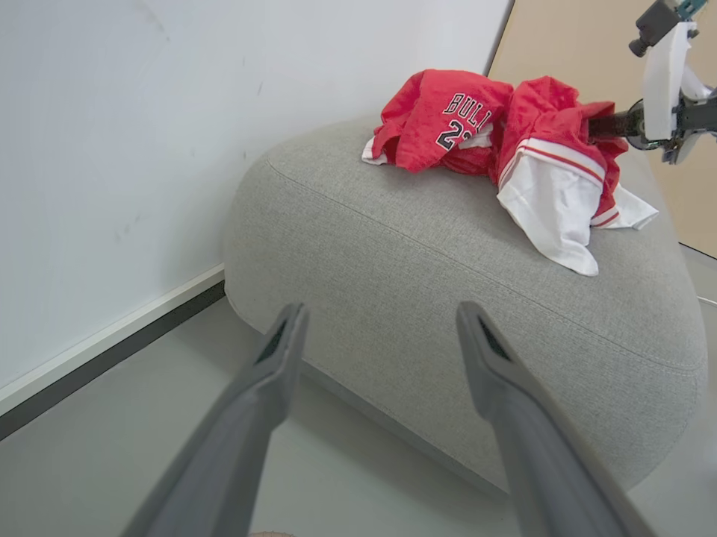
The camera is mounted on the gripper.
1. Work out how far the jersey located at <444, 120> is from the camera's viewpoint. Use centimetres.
About 37.3 cm from the camera.
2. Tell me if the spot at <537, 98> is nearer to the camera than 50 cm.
Yes
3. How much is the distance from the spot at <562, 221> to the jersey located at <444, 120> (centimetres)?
Just about 15.5 cm.
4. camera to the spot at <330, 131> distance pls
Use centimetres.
Somewhere near 48.0 cm.
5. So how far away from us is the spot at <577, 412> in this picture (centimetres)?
About 31.0 cm from the camera.
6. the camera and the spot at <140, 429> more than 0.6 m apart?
No
